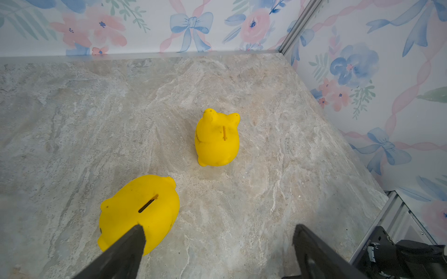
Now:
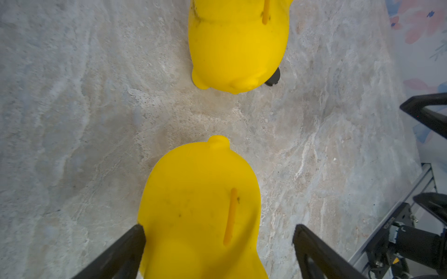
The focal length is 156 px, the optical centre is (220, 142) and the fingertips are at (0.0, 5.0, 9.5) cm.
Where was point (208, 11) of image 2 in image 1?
[203, 138]
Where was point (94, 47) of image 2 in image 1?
[153, 156]
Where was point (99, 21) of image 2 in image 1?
[155, 145]
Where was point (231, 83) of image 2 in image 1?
[216, 162]
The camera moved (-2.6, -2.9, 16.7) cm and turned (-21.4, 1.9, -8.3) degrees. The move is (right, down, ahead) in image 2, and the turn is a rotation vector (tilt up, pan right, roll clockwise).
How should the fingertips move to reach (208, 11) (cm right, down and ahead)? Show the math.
Same point in image 1: (203, 138)
Lens distortion: small, but non-square pixels can throw off triangulation
Depth ≈ 12.4 cm
Right of the camera ≈ -0.9 cm
Down from the camera ≈ -9.7 cm
Offset = (right, down, depth) − fingertips = (-0.9, -9.7, 12.4) − (0.0, 5.0, 9.5) = (-0.9, -14.7, 2.9) cm
If I closed now, would that point be between the fingertips? no
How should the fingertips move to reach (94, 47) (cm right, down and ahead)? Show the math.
Same point in image 1: (153, 156)
Lens distortion: small
Corrected for the turn = (153, 156) rotated by (21.4, -1.9, 8.3) degrees = (146, 85)
Parallax in x = 146 − 94 = 52 px
Pixels from centre = 146 − 220 = -74 px
Depth = (focal length × move right − pixels from centre × move ahead) / parallax = (156 × (-2.6) − (-74) × 16.7) / 52 = (-405.6 − (-1235.8)) / 52 = 830.2 / 52 = 16.0 cm
Right of the camera ≈ -12.8 cm
Down from the camera ≈ -9.1 cm
Offset = (right, down, depth) − fingertips = (-12.8, -9.1, 16.0) − (0.0, 5.0, 9.5) = (-12.8, -14.1, 6.5) cm
If I closed now, would that point be between the fingertips? no
